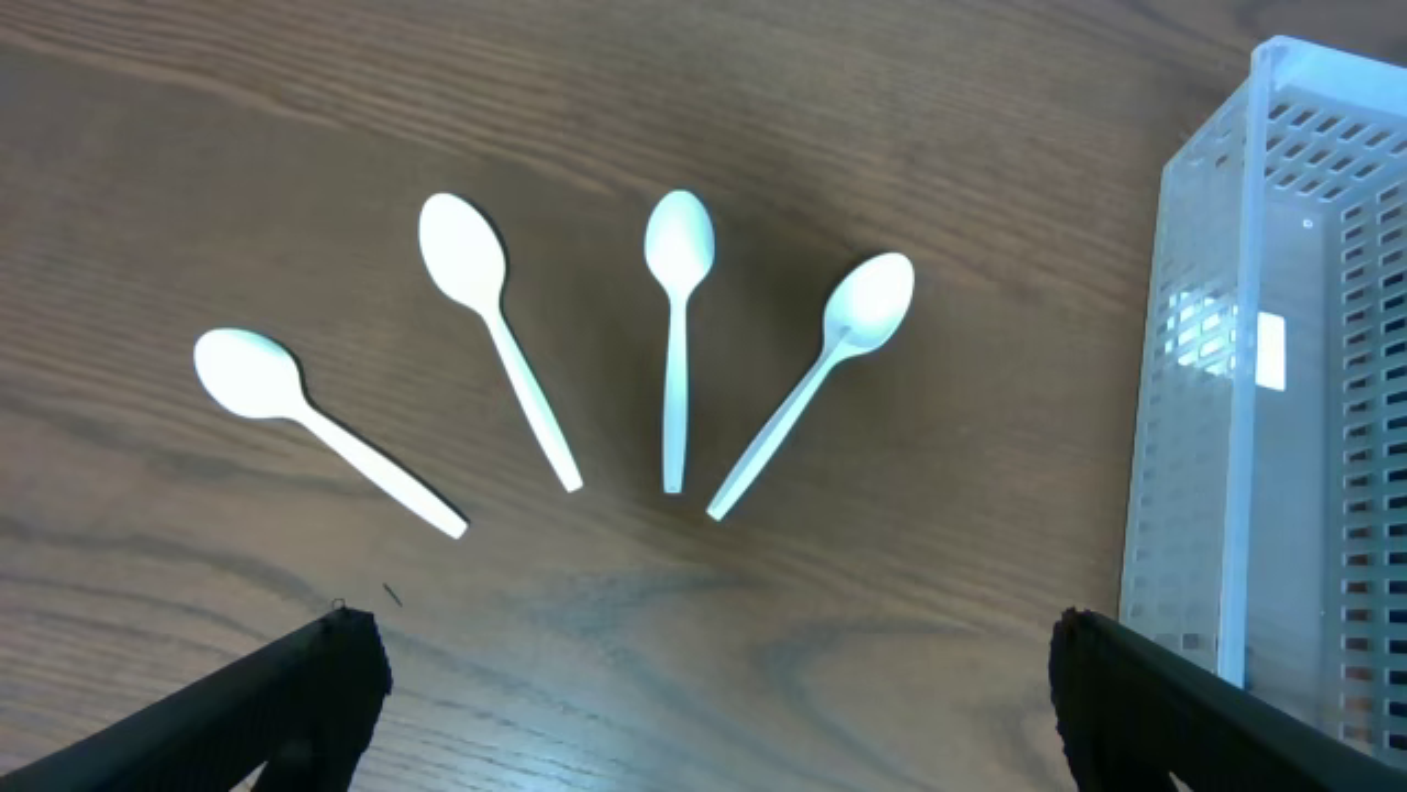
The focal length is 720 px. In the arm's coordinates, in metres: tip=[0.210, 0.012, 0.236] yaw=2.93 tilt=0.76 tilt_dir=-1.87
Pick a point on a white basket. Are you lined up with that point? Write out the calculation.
White basket: pixel (1267, 498)
Where the gripper would land, going straight down: (662, 628)
Gap right in the image ≈ 0.312 m
Gap up in the image ≈ 0.065 m
Image right, in the arm's axes = (cos(yaw), sin(yaw)) = (cos(2.93), sin(2.93)) = (-0.978, 0.210)
Image up, in the arm's axes = (-sin(yaw), cos(yaw)) = (-0.210, -0.978)
Move = gap right * image right + gap up * image up = 0.312 * (-0.978, 0.210) + 0.065 * (-0.210, -0.978) = (-0.319, 0.002) m
Target = tip + move = (0.210, 0.012) + (-0.319, 0.002) = (-0.109, 0.014) m
Distance to move = sqrt((-0.319)^2 + 0.002^2) = 0.319 m
Lined up (within 0.02 m)? 0.319 >= 0.02, so no
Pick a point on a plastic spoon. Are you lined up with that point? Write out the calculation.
Plastic spoon: pixel (462, 249)
Where the gripper would land, going straight down: (662, 628)
Gap right in the image ≈ -0.108 m
Gap up in the image ≈ 0.183 m
Image right, in the arm's axes = (cos(yaw), sin(yaw)) = (cos(2.93), sin(2.93)) = (-0.978, 0.210)
Image up, in the arm's axes = (-sin(yaw), cos(yaw)) = (-0.210, -0.978)
Move = gap right * image right + gap up * image up = -0.108 * (-0.978, 0.210) + 0.183 * (-0.210, -0.978) = (0.067, -0.202) m
Target = tip + move = (0.210, 0.012) + (0.067, -0.202) = (0.277, -0.190) m
Distance to move = sqrt(0.067^2 + (-0.202)^2) = 0.213 m
Lined up (within 0.02 m)? 0.213 >= 0.02, so no
